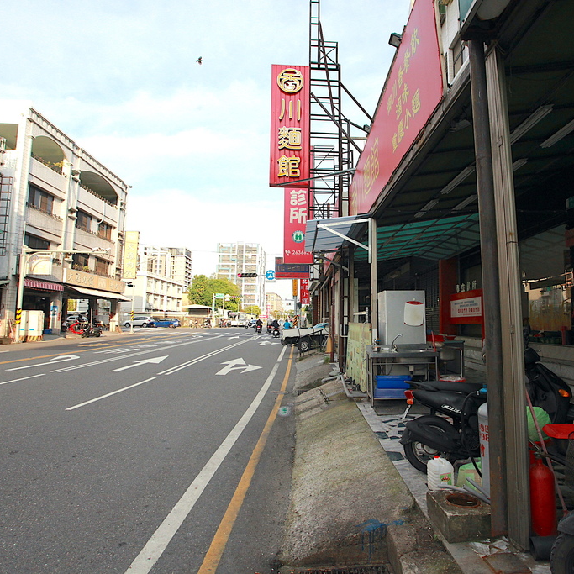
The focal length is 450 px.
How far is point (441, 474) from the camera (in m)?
3.355
